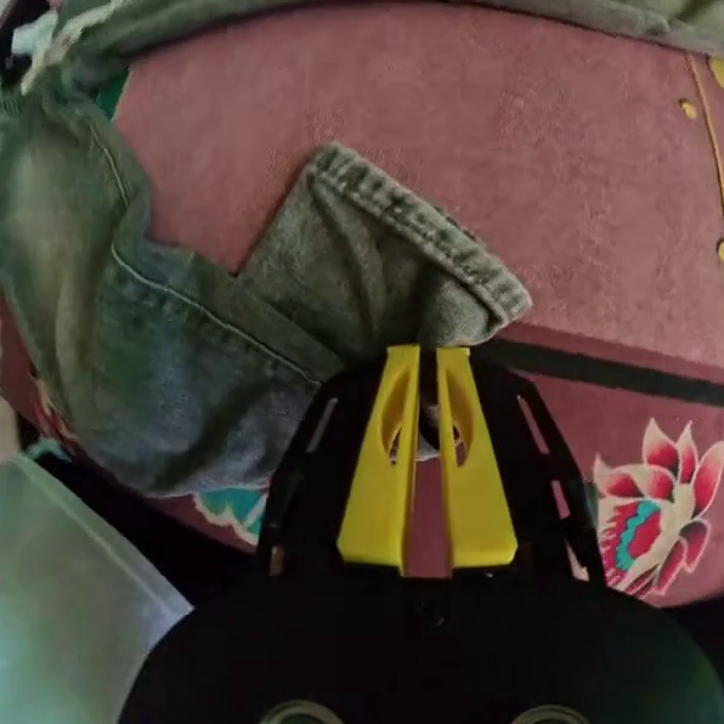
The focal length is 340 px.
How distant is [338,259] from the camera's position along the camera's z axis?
207 mm

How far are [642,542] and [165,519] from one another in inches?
16.72

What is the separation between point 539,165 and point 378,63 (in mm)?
141

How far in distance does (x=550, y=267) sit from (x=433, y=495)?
166mm

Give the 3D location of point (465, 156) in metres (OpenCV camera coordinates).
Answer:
(0.062, -0.132, 0.188)

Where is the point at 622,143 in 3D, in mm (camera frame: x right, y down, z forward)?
(174, -153, 160)

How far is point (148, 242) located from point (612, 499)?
15.94 inches

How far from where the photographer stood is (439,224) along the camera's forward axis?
179 millimetres

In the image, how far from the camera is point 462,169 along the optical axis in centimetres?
18.9

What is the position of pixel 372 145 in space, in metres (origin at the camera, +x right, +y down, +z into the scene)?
(0.002, -0.143, 0.201)

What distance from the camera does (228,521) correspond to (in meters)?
0.269

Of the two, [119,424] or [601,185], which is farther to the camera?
[119,424]

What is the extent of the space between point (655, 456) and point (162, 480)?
0.381 metres

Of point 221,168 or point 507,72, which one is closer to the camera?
point 507,72

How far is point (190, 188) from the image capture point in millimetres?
236

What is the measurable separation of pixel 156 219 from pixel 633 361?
14.76 inches

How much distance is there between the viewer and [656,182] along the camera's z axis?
0.157m

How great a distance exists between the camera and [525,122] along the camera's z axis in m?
0.175

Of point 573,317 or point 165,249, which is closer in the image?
point 573,317

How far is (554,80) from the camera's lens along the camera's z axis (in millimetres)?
165

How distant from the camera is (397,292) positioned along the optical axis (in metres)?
0.198
